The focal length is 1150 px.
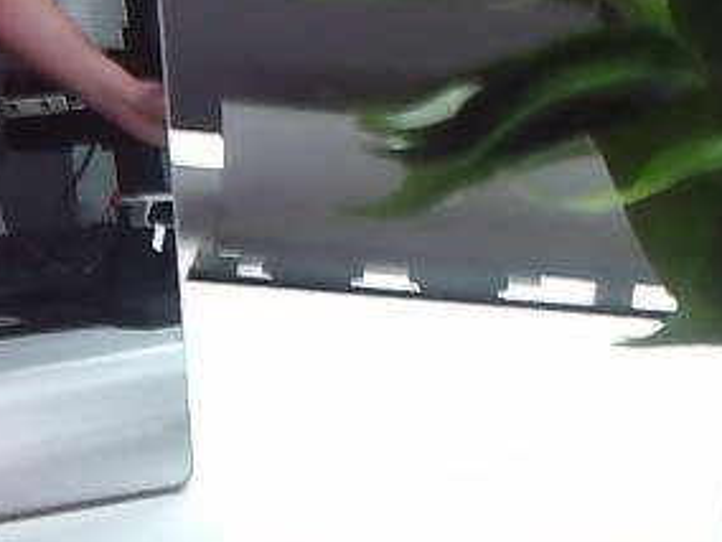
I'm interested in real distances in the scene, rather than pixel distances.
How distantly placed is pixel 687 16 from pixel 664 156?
0.101ft

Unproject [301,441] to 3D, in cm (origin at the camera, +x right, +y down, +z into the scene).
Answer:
(-2.2, 6.3, 42.6)

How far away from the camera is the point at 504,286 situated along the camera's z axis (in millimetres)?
545

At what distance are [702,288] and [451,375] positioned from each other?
247 mm

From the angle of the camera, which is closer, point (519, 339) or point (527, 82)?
point (527, 82)

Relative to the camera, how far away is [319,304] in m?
0.523

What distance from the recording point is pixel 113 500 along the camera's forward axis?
39.4 cm

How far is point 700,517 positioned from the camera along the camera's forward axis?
39.0 cm

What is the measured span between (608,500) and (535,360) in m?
0.098

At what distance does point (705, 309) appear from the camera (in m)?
0.230

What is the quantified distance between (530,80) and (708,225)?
5.6 centimetres

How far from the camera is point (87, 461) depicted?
1.272 feet

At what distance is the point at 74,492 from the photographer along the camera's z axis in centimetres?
38.7

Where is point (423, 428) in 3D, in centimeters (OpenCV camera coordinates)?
(2.4, 6.0, 43.5)

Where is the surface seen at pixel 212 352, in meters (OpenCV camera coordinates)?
(-0.061, 0.034, 0.482)

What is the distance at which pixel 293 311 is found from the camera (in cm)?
51.7

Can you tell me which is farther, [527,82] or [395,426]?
[395,426]

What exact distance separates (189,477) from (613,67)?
0.720 ft

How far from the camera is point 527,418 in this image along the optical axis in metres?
0.445

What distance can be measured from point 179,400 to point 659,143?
0.204 m
